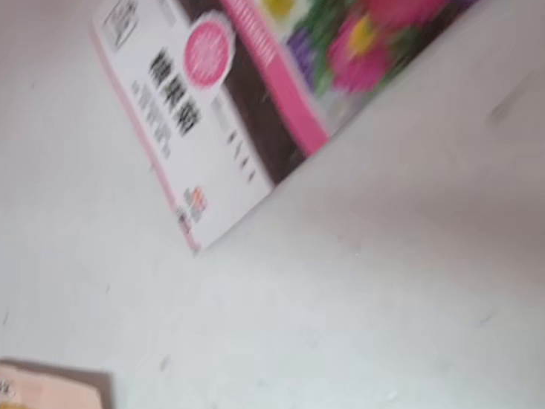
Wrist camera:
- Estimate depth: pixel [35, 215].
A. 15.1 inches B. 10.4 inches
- B
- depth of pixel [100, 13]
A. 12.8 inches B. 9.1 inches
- B
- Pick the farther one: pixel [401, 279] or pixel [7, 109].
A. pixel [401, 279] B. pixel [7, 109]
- B
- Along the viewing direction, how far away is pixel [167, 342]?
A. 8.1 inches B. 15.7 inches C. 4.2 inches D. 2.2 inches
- A
